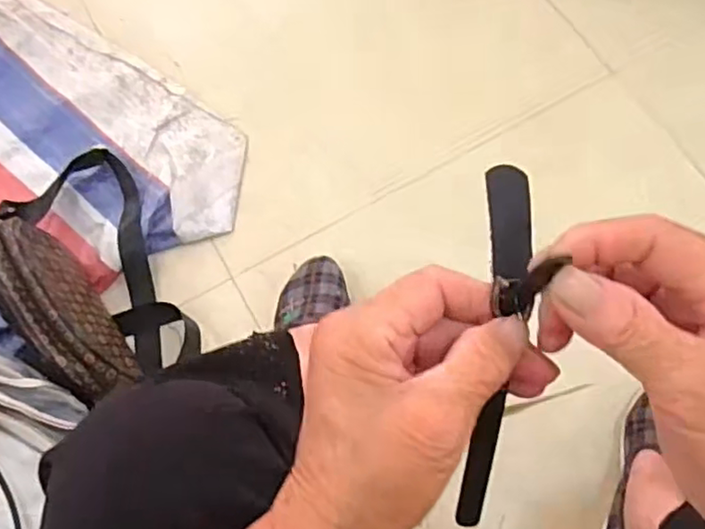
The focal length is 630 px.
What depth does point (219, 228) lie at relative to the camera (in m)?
0.832

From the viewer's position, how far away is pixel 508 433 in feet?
2.352

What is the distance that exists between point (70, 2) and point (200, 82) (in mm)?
271

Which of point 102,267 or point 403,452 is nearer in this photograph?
point 403,452

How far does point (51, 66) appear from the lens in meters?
0.945

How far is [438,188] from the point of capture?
2.706ft

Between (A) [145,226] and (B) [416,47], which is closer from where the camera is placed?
(A) [145,226]

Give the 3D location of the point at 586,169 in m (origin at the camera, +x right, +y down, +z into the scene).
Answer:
(0.297, -0.121, 0.798)

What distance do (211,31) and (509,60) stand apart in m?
0.448

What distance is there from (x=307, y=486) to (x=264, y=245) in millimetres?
639

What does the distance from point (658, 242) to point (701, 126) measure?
0.825 m

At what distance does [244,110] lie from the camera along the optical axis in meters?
0.908

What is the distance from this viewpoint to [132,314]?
2.645ft

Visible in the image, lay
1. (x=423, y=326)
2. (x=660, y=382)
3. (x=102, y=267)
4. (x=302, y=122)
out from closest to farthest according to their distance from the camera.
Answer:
(x=660, y=382)
(x=423, y=326)
(x=102, y=267)
(x=302, y=122)

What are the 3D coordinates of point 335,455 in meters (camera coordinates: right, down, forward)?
(-0.006, 0.064, 0.211)

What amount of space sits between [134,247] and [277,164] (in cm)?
21.9

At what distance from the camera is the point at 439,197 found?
0.818 meters

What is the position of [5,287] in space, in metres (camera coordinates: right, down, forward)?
(-0.357, 0.024, 0.660)

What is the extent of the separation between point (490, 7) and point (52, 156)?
2.198 feet

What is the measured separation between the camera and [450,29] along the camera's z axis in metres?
0.945

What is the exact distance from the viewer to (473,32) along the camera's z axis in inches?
36.94

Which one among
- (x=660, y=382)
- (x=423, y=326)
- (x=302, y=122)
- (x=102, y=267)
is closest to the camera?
(x=660, y=382)

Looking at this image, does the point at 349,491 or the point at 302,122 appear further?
the point at 302,122
